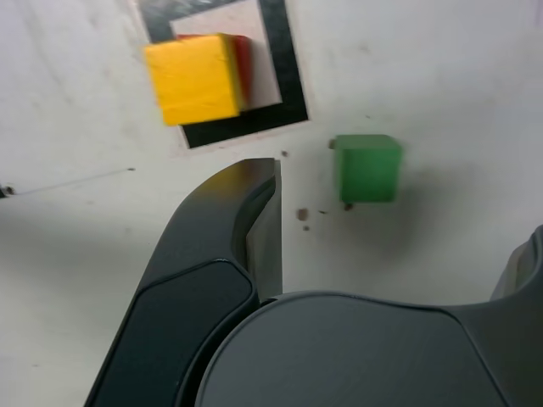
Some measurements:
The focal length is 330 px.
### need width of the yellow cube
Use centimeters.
4.6 centimeters.

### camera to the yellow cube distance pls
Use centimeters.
17.9 centimeters.

